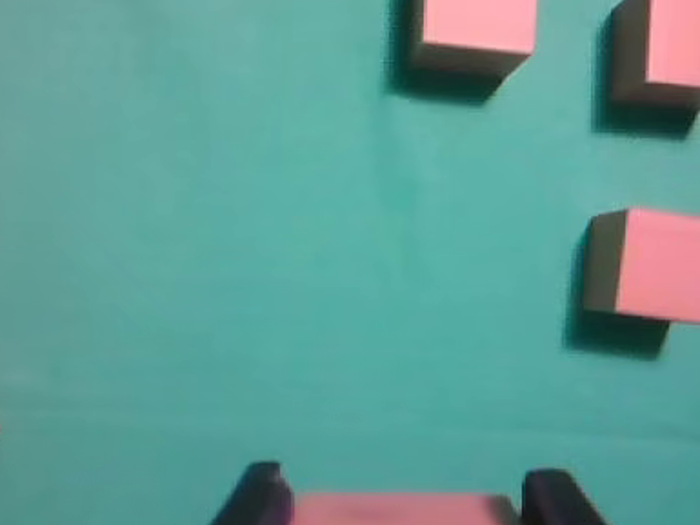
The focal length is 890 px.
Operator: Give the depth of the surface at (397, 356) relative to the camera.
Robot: 259 mm
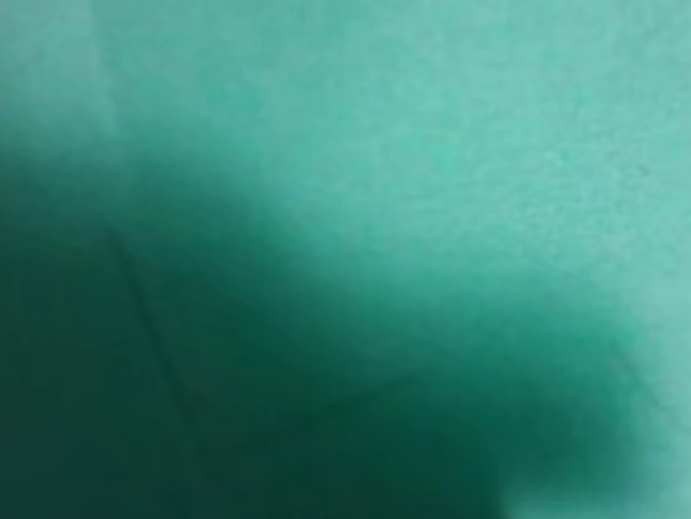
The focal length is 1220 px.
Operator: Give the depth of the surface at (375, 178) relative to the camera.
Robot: 137 mm
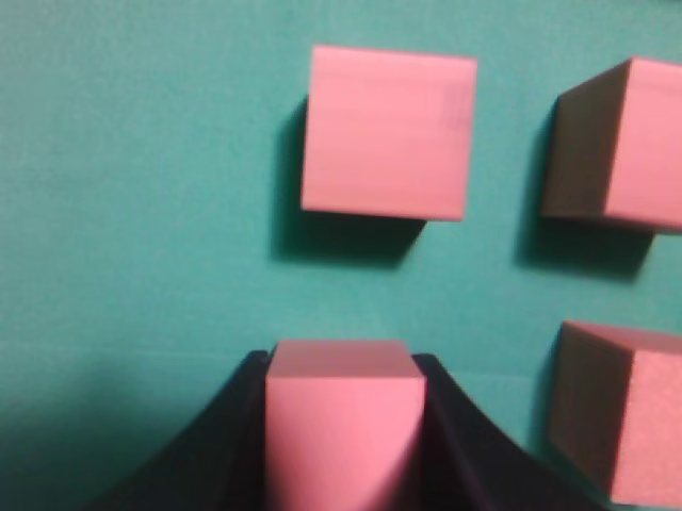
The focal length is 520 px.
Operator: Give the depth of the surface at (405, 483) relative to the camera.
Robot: 98 mm
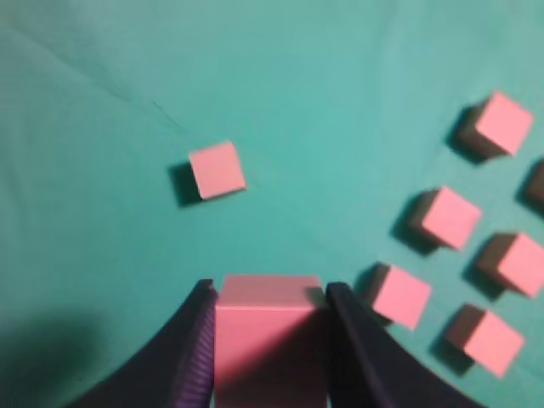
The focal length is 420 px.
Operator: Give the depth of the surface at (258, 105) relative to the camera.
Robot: 301 mm
